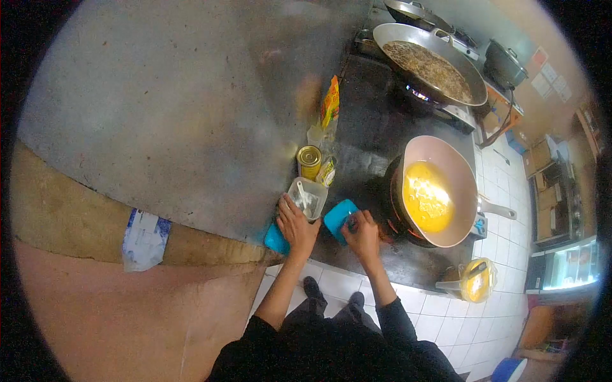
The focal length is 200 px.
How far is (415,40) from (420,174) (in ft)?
2.575

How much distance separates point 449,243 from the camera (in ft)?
1.397

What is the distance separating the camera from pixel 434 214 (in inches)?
19.39

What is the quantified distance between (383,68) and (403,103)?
191 mm

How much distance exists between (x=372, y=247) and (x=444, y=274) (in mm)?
422

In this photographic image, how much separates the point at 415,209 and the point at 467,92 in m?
0.647

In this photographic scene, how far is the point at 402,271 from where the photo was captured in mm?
579

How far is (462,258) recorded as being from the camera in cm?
57.6

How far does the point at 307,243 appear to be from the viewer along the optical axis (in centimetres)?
48.2

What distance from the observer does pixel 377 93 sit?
72.3 centimetres

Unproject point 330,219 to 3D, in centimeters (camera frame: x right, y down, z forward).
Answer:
(5.7, 6.0, 53.4)

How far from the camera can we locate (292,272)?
424 mm

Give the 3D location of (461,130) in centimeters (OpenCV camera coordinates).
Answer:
(79.1, -35.3, 74.5)

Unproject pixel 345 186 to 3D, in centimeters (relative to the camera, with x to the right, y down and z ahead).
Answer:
(12.5, -4.0, 67.3)

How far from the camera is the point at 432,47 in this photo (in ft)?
2.149

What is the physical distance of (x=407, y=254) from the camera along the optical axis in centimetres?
59.8

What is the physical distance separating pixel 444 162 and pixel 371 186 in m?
0.275

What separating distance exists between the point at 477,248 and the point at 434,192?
1.581 m
